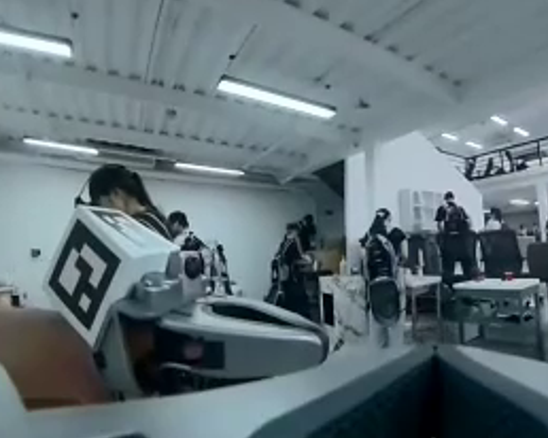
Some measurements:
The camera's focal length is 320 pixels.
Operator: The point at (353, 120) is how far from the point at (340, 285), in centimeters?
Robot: about 217 centimeters
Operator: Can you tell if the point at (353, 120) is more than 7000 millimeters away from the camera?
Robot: no
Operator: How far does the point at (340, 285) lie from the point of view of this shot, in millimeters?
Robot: about 3942 millimeters
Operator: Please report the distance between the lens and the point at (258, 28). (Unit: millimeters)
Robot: about 2515 millimeters
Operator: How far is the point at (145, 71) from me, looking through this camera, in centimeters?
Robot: about 335 centimeters
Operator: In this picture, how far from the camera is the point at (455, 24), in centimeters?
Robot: about 198 centimeters
